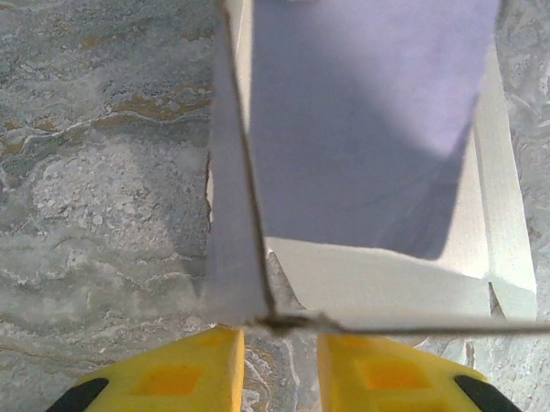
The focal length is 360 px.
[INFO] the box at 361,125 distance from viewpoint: 0.203 metres.
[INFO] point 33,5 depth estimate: 0.166 metres.
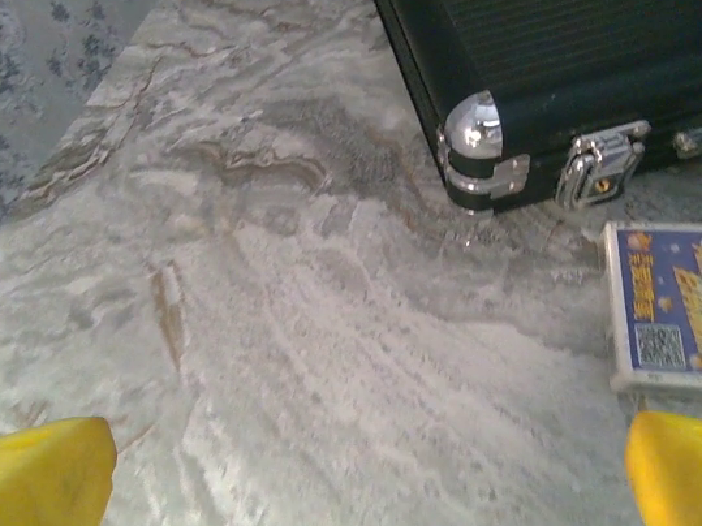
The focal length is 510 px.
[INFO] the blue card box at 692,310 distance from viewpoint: 0.169 metres.
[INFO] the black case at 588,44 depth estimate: 0.168 metres.
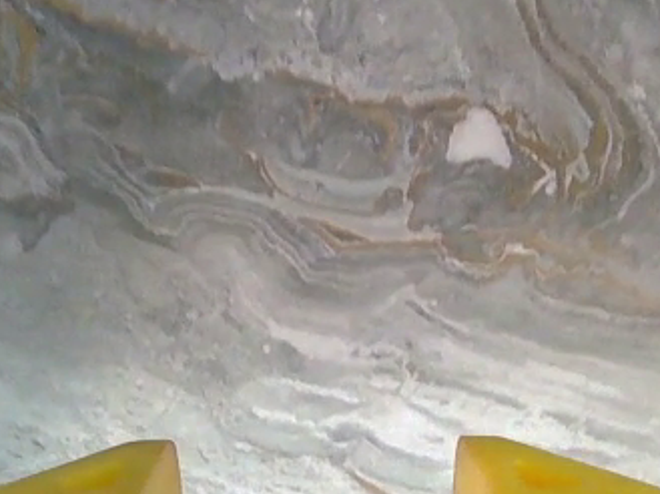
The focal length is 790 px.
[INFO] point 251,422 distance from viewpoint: 0.238 metres.
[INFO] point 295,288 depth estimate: 0.234 metres.
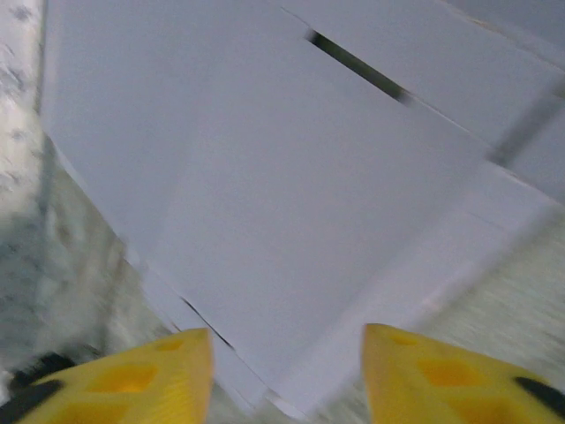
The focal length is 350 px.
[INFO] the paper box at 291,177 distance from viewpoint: 0.189 metres.
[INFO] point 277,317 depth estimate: 0.225 metres.
